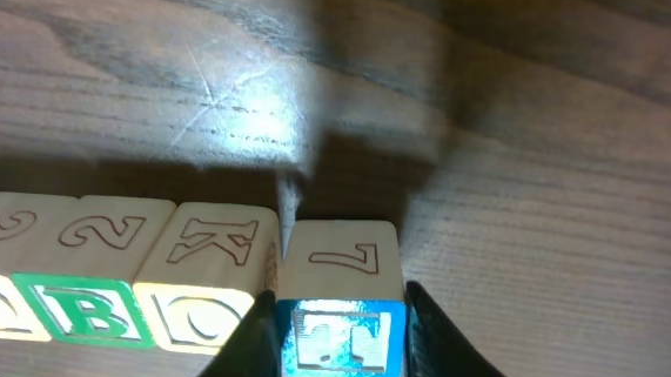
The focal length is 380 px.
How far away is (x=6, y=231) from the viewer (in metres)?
0.100

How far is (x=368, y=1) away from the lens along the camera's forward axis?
78 mm

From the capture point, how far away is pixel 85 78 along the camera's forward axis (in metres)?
0.091

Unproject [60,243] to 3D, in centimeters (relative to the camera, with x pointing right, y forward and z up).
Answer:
(-7.1, 9.8, -1.4)

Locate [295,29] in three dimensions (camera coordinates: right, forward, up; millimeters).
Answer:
(-9, 82, 35)

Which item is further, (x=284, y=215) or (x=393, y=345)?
(x=284, y=215)

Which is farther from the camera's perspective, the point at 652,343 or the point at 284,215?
the point at 652,343

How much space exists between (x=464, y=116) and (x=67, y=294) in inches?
4.21

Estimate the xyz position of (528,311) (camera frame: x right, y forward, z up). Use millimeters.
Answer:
(68, 135, -43)

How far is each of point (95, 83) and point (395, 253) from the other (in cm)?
8.6

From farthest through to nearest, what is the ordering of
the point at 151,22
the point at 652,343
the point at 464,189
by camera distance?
1. the point at 652,343
2. the point at 464,189
3. the point at 151,22

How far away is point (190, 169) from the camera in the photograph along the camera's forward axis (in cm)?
10.6

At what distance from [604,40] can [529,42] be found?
0.015 meters

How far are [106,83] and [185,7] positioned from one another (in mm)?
30

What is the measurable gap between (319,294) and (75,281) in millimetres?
59

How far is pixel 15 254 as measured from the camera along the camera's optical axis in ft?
0.311

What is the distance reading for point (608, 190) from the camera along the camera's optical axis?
0.336 ft

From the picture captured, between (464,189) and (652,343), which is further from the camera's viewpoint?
(652,343)

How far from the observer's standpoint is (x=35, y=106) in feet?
0.317

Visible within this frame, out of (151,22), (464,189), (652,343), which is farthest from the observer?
(652,343)

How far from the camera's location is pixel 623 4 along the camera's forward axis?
0.075 meters

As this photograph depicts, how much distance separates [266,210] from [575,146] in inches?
3.28

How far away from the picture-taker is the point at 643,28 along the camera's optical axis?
78mm
